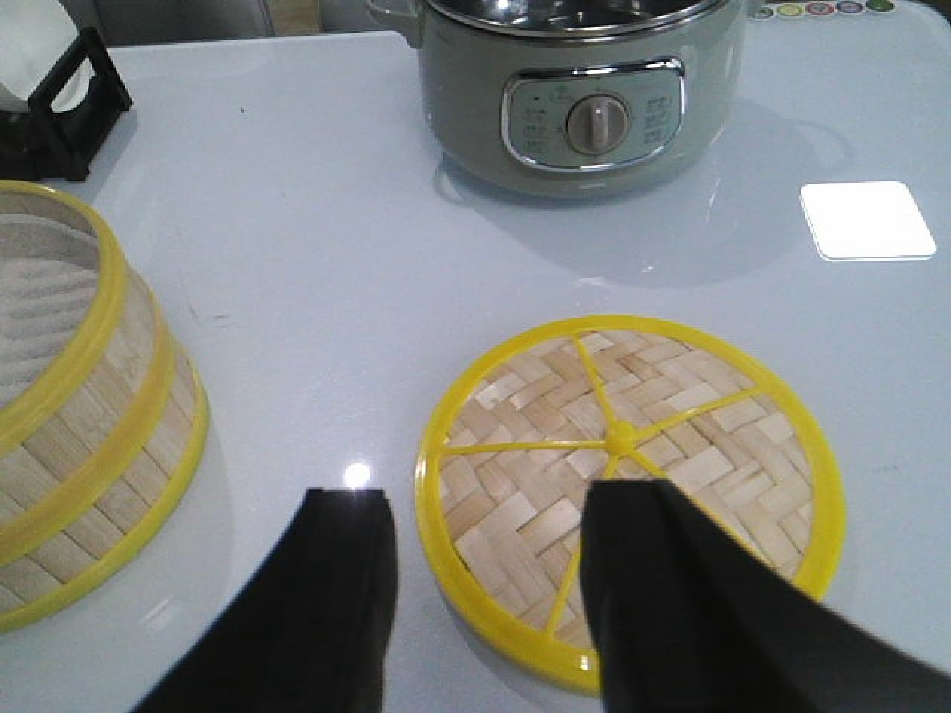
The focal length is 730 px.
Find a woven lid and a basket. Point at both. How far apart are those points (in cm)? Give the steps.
Woven lid: pixel (575, 401), depth: about 40.0 cm
Basket: pixel (104, 409), depth: about 35.5 cm
Difference in the image plane: about 23.4 cm
Depth difference = 40.0 - 35.5 = 4.5 cm
Distance = sqrt(difference in the image plane^2 + depth difference^2) = sqrt(23.4^2 + 4.5^2) = 23.8 cm
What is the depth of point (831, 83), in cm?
63.2
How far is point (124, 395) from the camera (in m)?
0.366
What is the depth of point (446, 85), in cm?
51.2
